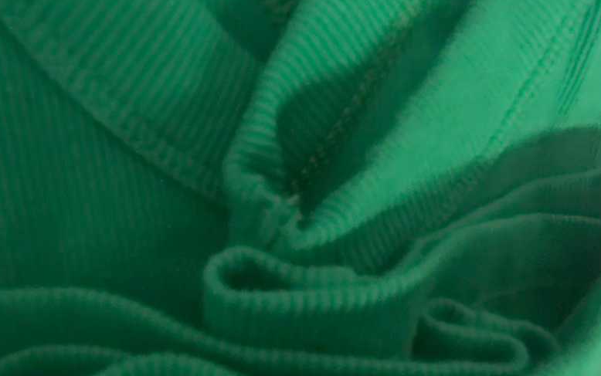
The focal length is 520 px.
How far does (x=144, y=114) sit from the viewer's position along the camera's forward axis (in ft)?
0.279

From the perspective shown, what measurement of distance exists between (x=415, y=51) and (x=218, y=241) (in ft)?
0.169

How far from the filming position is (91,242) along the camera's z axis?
0.273 feet

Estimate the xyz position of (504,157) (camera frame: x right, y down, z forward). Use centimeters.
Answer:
(4.3, -0.6, 11.4)

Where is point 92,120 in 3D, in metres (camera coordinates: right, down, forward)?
(-0.034, -0.010, 0.083)

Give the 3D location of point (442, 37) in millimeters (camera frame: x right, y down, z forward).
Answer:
(28, -28, 108)

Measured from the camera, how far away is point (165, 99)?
86mm

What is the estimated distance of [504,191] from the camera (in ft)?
0.380

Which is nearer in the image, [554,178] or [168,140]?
[168,140]

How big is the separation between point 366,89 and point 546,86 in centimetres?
4.5

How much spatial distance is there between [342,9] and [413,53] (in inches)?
0.72

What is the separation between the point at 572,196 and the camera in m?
0.118

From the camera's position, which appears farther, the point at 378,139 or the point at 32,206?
the point at 378,139

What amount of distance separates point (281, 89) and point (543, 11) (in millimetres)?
61

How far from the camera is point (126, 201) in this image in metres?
0.086

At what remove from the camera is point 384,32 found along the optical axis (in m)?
0.100

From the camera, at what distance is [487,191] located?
113 millimetres

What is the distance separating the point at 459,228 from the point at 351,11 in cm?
4.3

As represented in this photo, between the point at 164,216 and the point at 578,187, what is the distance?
0.090 m

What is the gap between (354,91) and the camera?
3.90 inches
